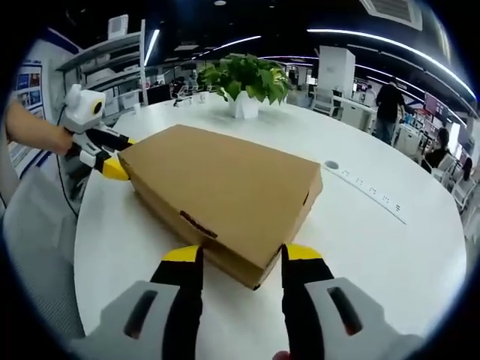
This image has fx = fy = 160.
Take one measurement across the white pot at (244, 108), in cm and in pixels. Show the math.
Physical span ≈ 13.0 cm
Edge pixels: (229, 104), (259, 104)
Span in the image = 259 - 229 = 30 px
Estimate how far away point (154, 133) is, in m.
0.563
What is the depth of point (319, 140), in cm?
48.7
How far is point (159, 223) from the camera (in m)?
0.217
